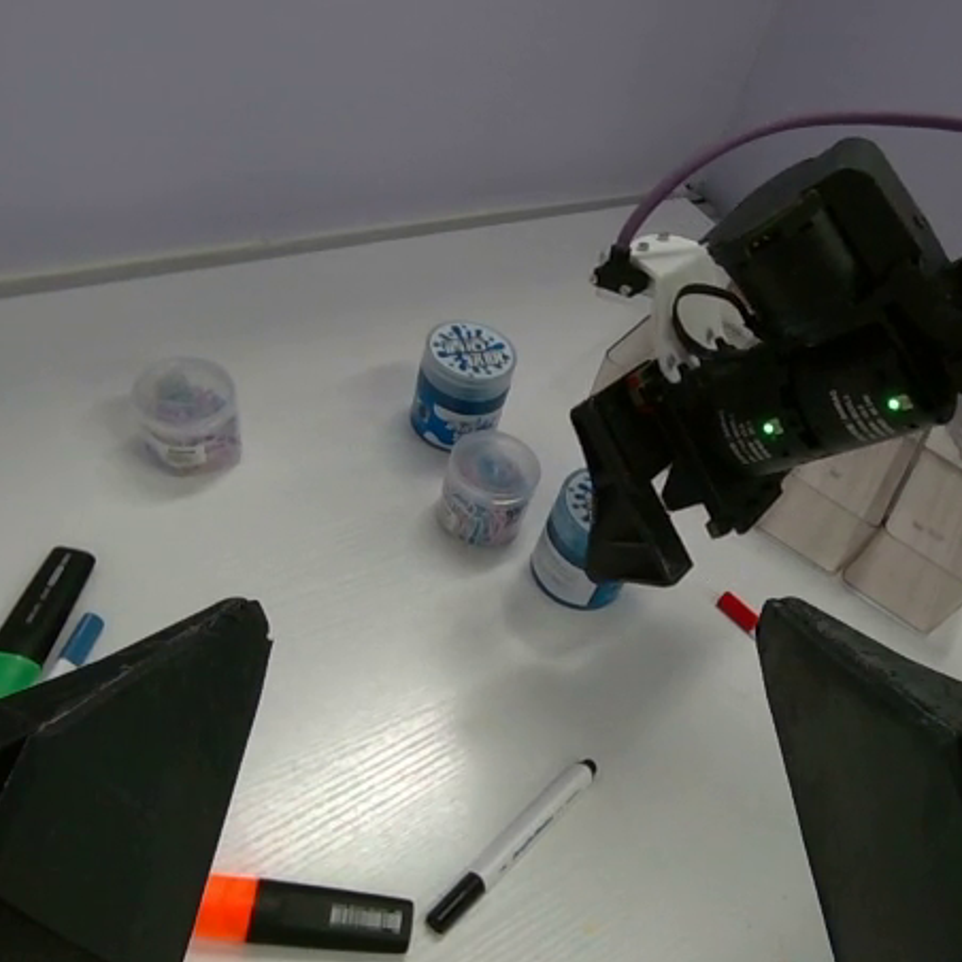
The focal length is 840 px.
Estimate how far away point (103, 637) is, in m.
0.441
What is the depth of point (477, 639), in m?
0.502
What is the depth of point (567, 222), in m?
0.843
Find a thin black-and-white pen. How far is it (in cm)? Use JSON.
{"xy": [511, 846], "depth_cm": 42.3}
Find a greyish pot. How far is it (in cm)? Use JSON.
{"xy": [190, 411], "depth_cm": 49.8}
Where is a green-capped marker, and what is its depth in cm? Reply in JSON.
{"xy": [24, 631], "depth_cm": 41.7}
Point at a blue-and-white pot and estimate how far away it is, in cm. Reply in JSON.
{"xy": [571, 550], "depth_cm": 50.0}
